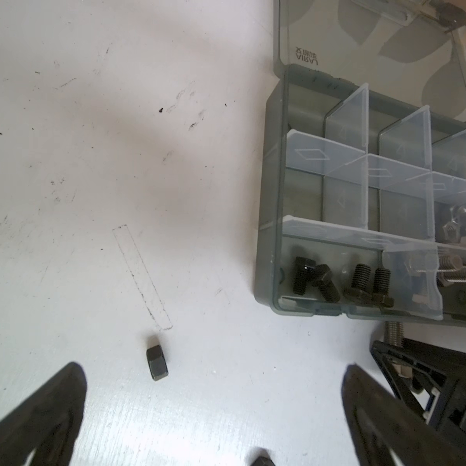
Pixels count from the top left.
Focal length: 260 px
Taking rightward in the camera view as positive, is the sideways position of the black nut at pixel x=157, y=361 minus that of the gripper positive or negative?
negative

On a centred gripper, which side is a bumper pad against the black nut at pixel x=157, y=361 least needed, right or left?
right

